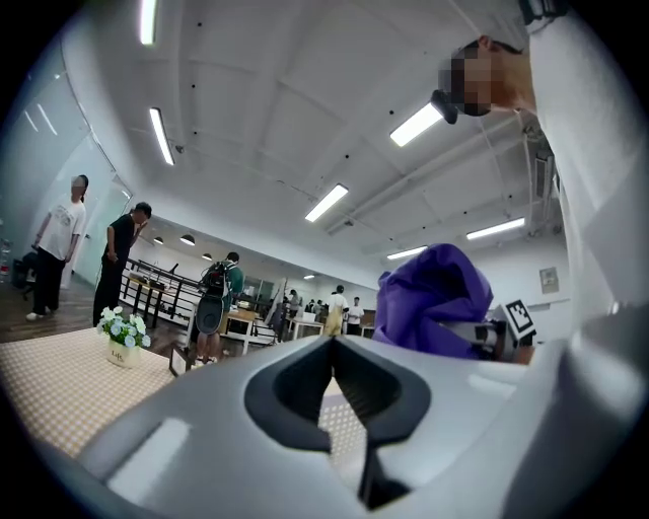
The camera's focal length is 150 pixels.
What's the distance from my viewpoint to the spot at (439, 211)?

2.84 m

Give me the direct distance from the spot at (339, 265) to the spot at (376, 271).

1.58 m

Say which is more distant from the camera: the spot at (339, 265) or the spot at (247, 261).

the spot at (247, 261)

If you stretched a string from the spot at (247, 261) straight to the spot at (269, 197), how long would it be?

3.15 m

